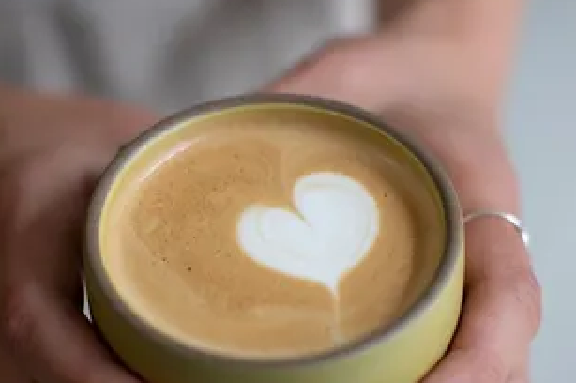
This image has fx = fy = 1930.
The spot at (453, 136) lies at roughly 49.9cm from the camera.
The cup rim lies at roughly 40.7cm from the camera.
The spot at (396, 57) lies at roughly 53.1cm from the camera.
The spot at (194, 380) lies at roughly 41.2cm from the camera.
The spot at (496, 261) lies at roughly 45.8cm from the camera.
